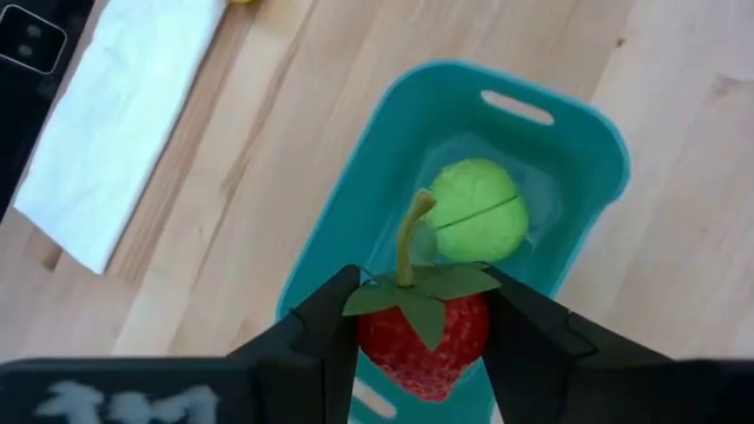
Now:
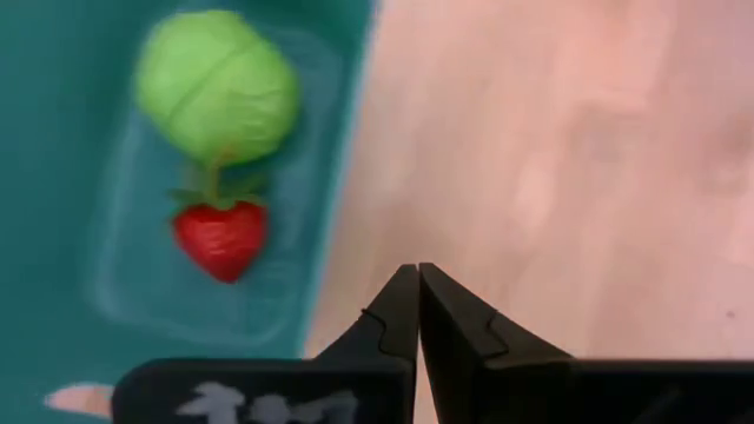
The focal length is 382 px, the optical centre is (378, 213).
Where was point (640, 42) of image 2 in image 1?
out of view
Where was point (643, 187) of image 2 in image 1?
out of view
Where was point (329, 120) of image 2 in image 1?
[547, 243]
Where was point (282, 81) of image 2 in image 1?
[521, 226]
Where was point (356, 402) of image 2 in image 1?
on the gripper
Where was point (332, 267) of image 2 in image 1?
hidden
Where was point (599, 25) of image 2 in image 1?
out of view
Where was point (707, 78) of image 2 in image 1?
out of view
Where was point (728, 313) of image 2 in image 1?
out of view
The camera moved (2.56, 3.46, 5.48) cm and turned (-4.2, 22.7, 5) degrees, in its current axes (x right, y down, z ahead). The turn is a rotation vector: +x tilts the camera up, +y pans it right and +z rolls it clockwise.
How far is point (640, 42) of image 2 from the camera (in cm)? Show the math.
Same point in image 1: out of view, so can't triangulate
Depth by eye ≈ 17.1 cm
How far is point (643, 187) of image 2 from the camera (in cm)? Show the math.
Same point in image 1: out of view, so can't triangulate
Depth by eye ≈ 16.7 cm
